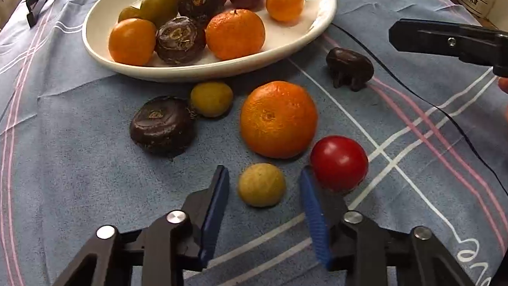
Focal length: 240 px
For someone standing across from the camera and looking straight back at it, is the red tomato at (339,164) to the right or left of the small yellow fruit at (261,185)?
left

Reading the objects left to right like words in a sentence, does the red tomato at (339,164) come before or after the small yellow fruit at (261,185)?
after

